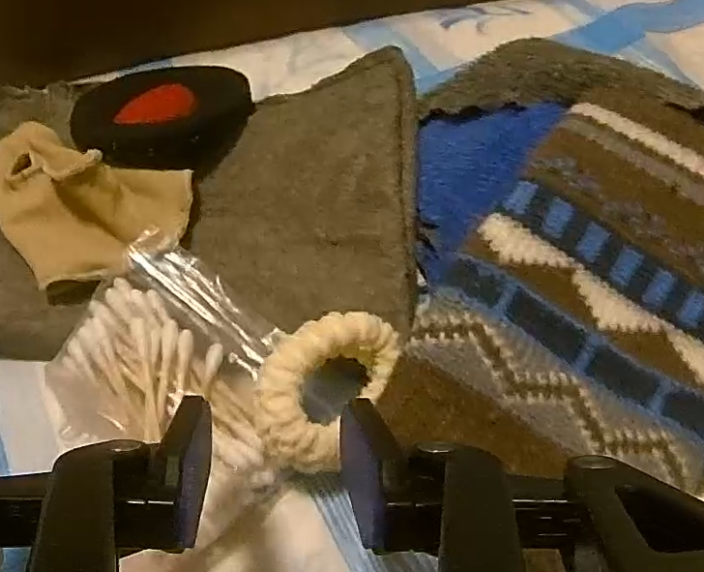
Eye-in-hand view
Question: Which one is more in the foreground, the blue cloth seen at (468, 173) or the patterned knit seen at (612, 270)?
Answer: Going with the patterned knit.

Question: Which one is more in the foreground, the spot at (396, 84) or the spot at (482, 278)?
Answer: Going with the spot at (482, 278).

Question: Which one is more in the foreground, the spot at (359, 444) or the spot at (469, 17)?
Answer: Going with the spot at (359, 444).

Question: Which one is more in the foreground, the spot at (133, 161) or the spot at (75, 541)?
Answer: Going with the spot at (75, 541).

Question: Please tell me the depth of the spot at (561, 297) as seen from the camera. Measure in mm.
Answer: 197 mm or so.

